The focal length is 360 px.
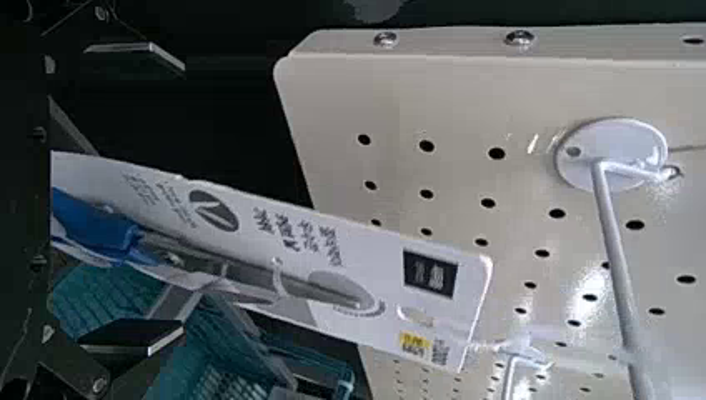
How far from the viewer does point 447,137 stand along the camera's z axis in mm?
152

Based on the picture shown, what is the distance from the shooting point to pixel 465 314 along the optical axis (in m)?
0.089

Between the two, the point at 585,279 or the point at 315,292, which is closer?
the point at 315,292

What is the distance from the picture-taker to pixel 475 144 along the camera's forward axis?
14.9 cm

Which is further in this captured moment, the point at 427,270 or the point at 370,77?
the point at 370,77

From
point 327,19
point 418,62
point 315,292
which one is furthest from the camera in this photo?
point 327,19

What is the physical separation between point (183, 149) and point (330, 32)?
0.177 m

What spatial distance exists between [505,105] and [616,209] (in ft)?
0.216

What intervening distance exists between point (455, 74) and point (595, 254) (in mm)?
110

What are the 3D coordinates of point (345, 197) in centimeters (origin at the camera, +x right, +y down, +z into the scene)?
(-0.4, -0.1, 20.3)

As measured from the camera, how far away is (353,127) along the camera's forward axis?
16.6 centimetres

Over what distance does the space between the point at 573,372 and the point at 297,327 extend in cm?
25.3

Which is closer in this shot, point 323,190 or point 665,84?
point 665,84

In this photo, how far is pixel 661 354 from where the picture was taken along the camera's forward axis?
0.658 ft

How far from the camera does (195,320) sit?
0.441 m

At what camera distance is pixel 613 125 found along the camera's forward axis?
122 millimetres

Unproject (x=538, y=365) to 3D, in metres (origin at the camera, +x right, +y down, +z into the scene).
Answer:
(0.132, 0.119, 0.254)

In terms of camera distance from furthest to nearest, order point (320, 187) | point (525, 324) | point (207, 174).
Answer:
point (207, 174), point (525, 324), point (320, 187)

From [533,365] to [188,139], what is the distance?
30.3 cm

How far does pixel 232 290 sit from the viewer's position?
0.460 feet

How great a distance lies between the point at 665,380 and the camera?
21.7cm

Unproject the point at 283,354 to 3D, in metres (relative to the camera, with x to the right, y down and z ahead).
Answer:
(-0.079, 0.176, 0.407)

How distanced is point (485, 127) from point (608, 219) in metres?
0.054
